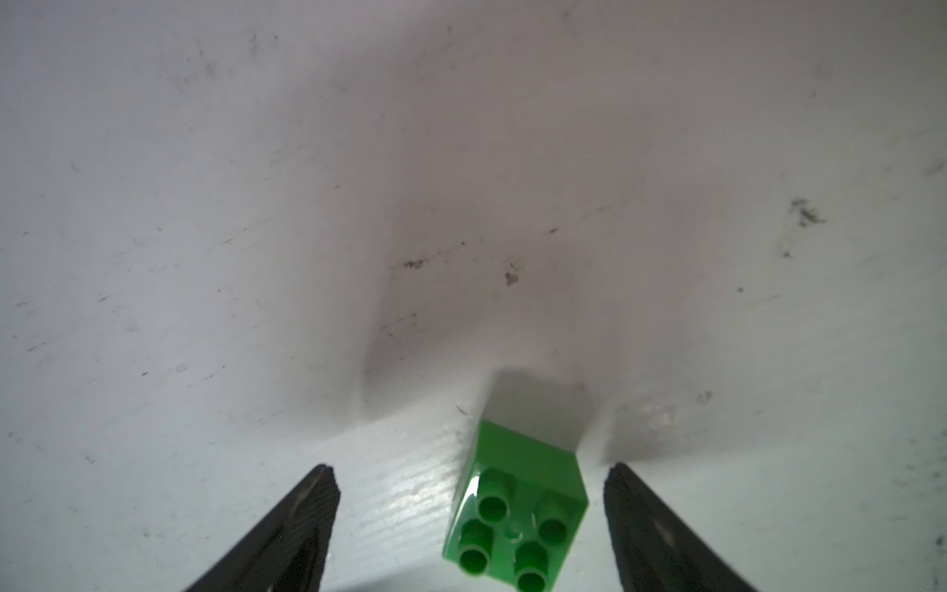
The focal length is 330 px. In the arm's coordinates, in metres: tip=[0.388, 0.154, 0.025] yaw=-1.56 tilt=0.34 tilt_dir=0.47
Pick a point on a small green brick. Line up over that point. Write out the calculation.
Small green brick: pixel (517, 507)
Where the gripper would land: (473, 482)
Offset right in the image ~ 0.012 m
Offset up in the image ~ -0.003 m
Image right, in the arm's axes = (cos(yaw), sin(yaw)) = (cos(-1.56), sin(-1.56)) = (0.011, -1.000)
Image up, in the arm's axes = (-sin(yaw), cos(yaw)) = (1.000, 0.011)
Move = offset right * image right + offset up * image up = 0.012 * (0.011, -1.000) + (-0.003) * (1.000, 0.011) = (-0.003, -0.012) m
Target = tip + move = (0.388, 0.154) + (-0.003, -0.012) = (0.385, 0.142) m
Distance to move = sqrt((-0.003)**2 + (-0.012)**2) = 0.012 m
Lined up before the move (within 0.02 m)? 0.012 < 0.02, so yes
